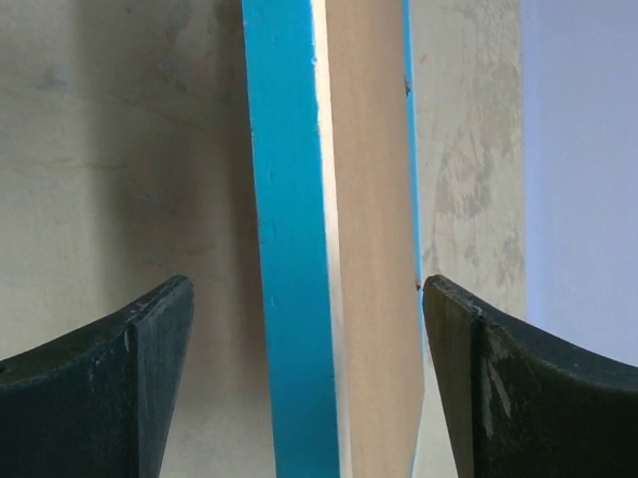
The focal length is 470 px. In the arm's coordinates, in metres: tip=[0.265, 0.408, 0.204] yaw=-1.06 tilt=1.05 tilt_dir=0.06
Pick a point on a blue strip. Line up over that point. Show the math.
Blue strip: at (274, 28)
Spot straight below the gripper: (308, 283)
Error right in the image ≈ -0.023 m
Error up in the image ≈ 0.070 m
Image right, in the arm's axes = (cos(yaw), sin(yaw)) = (cos(-1.06), sin(-1.06)) = (0.489, -0.872)
Image up, in the arm's axes = (-sin(yaw), cos(yaw)) = (0.872, 0.489)
Move = error right × image right + error up × image up = -0.023 × (0.489, -0.872) + 0.070 × (0.872, 0.489) = (0.050, 0.054) m
Goal = tip + move = (0.265, 0.408) + (0.050, 0.054) = (0.315, 0.462) m
Length of the move = √(0.050² + 0.054²) = 0.074 m
Lined up before moving (within 0.02 m)? 0.074 ≥ 0.02, so no
